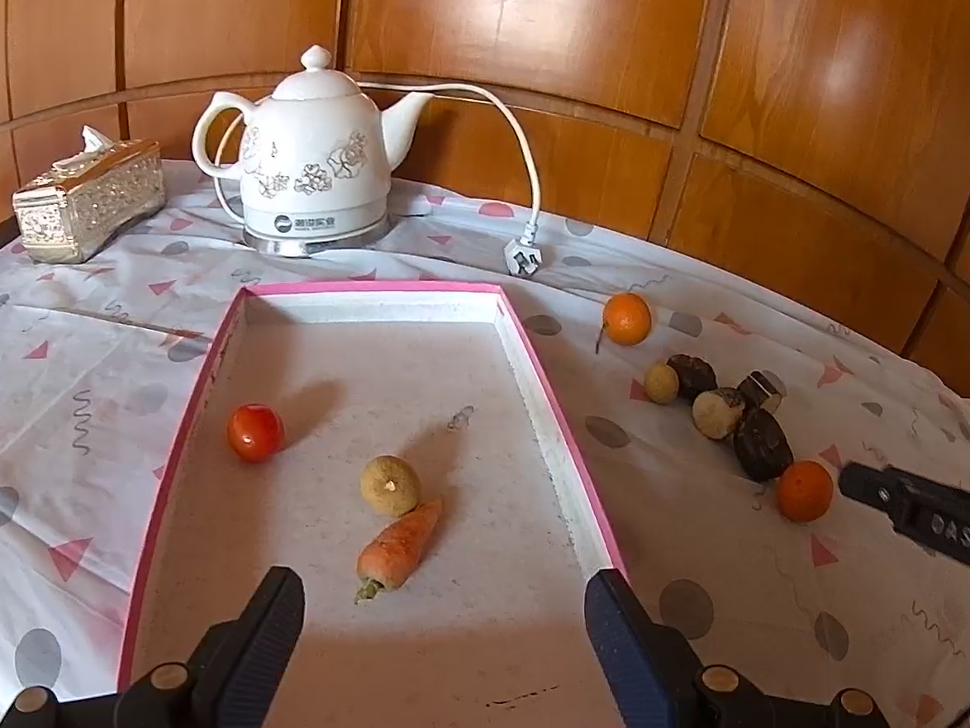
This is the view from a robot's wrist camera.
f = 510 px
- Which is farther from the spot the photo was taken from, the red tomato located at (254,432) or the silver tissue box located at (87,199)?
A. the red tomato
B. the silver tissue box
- B.
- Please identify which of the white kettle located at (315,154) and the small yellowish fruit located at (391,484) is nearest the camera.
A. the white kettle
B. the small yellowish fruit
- B.
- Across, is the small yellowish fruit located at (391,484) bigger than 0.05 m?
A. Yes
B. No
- B.
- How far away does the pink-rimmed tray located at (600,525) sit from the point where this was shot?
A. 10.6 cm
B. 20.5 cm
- B.
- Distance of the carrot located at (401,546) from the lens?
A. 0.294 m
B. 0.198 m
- B.
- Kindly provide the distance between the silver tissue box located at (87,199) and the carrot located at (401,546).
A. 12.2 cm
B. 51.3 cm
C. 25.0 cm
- B.
